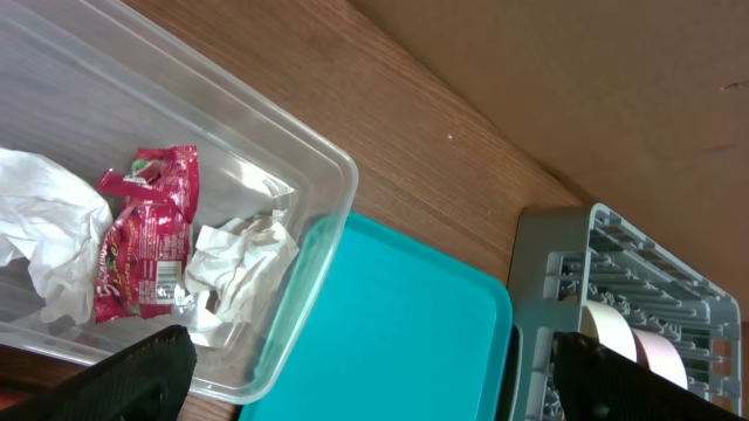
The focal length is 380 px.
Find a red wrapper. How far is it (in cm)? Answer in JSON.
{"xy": [146, 249], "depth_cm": 28.6}
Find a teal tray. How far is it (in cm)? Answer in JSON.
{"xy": [399, 354], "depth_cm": 41.4}
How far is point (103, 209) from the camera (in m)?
0.266
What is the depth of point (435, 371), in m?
0.437
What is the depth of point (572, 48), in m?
0.386
